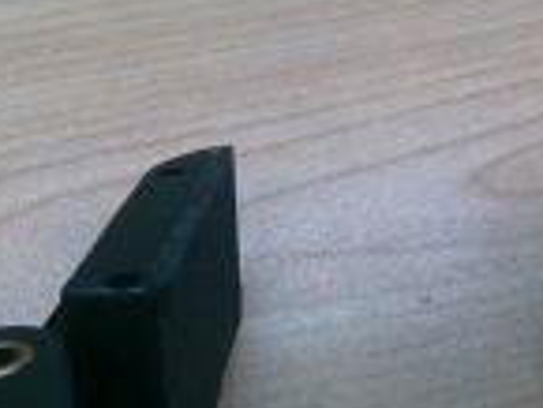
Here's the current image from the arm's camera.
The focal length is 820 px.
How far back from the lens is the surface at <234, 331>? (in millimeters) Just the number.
105

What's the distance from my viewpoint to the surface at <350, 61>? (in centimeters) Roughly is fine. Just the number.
13

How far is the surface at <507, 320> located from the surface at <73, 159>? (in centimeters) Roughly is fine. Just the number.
7

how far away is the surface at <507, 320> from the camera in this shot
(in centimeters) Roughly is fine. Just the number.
11

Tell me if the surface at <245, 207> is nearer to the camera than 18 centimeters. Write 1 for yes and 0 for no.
1

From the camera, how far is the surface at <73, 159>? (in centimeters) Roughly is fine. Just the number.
12

